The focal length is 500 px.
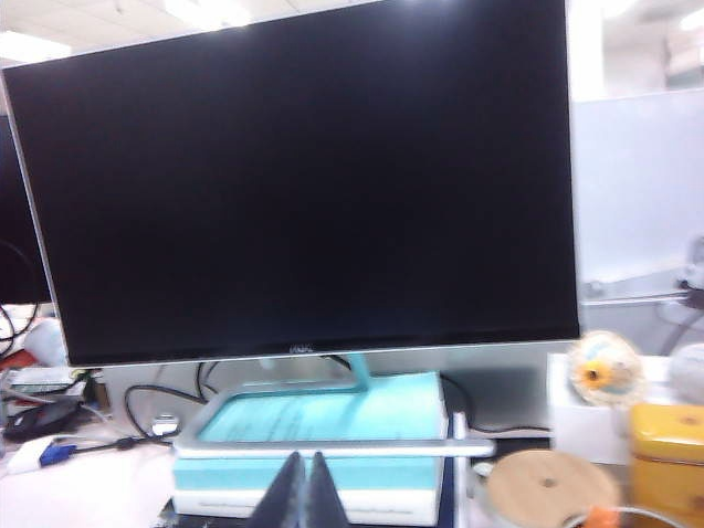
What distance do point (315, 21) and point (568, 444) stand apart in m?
0.446

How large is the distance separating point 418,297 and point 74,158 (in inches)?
14.41

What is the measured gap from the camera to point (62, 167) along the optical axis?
0.509 meters

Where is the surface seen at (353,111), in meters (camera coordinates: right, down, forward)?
(0.001, -0.137, 0.449)

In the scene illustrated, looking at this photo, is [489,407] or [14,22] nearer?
[489,407]

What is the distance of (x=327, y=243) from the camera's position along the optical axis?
0.478 meters

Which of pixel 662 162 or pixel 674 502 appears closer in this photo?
pixel 674 502

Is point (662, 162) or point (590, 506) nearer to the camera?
point (590, 506)

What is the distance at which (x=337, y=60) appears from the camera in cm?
44.3

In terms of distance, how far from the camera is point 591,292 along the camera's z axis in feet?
2.171

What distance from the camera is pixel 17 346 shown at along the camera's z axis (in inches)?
34.96

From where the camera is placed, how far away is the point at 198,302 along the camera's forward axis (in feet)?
1.686

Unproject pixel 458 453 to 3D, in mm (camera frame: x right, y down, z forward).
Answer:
(94, 168, 448)

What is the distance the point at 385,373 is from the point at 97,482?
0.390 metres

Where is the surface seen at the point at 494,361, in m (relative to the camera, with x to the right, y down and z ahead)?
(0.186, 0.128, 0.655)

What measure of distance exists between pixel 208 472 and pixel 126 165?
0.307 m

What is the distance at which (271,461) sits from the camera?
0.478 m

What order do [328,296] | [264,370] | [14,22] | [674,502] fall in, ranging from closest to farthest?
[674,502] < [328,296] < [264,370] < [14,22]

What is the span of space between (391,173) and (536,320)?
18.9 cm

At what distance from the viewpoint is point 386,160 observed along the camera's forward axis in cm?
45.3

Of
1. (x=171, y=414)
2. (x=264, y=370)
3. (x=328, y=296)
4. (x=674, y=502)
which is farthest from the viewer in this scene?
(x=171, y=414)

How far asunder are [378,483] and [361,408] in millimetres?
105

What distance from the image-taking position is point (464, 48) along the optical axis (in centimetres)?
42.5
